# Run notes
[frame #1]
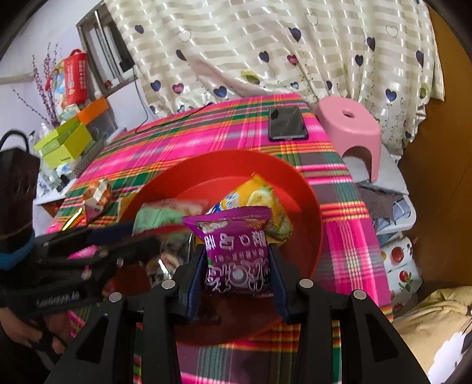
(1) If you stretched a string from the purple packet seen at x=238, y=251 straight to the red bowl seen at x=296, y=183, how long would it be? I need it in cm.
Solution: Approx. 10.9 cm.
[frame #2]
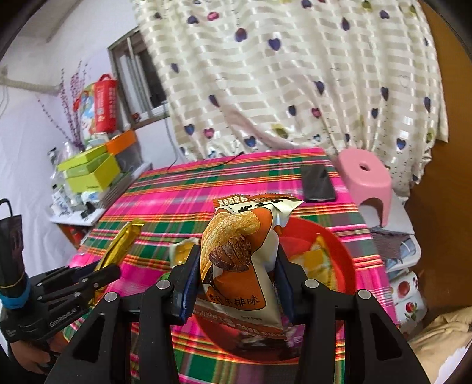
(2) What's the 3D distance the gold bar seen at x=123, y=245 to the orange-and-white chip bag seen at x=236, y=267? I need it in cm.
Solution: Approx. 16.2 cm.
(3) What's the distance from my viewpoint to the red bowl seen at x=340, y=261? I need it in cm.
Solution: Approx. 21.8 cm.
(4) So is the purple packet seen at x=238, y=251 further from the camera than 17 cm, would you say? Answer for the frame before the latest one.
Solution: No.
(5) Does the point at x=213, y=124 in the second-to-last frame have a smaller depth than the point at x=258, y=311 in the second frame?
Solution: No.
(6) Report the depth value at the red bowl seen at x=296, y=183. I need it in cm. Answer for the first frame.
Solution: Approx. 18.2 cm.
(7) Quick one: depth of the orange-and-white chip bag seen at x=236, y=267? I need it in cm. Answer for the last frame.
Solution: Approx. 8.6 cm.
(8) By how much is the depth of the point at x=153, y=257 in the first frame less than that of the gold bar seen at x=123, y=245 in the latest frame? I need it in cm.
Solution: 4.2 cm.
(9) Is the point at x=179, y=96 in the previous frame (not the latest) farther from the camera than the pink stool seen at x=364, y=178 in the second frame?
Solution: Yes.
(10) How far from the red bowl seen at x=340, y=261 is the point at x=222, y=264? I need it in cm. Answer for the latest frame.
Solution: Approx. 21.4 cm.
